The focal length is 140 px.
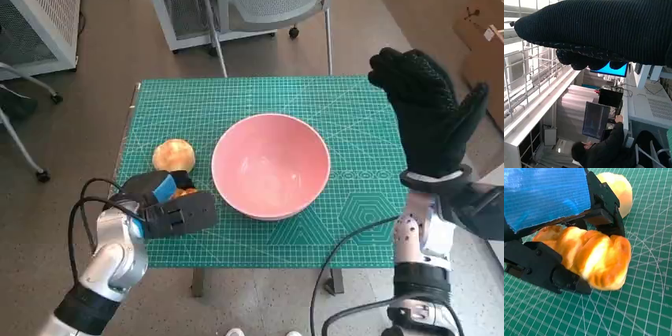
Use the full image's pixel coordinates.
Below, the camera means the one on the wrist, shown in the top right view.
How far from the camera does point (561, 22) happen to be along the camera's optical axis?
65 mm

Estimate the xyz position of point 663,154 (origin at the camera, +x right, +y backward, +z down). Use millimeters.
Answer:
(737, -1427, 695)

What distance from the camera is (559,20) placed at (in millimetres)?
65

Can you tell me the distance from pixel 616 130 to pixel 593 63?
1.338 meters

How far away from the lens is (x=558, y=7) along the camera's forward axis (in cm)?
6.5

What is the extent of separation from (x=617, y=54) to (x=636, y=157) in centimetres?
143.6

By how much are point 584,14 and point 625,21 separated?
18 mm

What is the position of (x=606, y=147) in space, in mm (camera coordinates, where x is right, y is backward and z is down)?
(162, -1265, 569)

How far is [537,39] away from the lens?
0.073 meters

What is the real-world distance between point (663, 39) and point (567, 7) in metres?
0.042

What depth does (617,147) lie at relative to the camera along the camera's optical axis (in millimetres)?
1270

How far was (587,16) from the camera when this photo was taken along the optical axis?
60 mm

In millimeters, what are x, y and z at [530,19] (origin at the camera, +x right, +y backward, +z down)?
(-30, -71, -34)

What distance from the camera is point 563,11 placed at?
64mm

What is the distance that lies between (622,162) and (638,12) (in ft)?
4.620

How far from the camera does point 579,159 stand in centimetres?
133.4

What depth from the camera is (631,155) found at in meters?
1.294
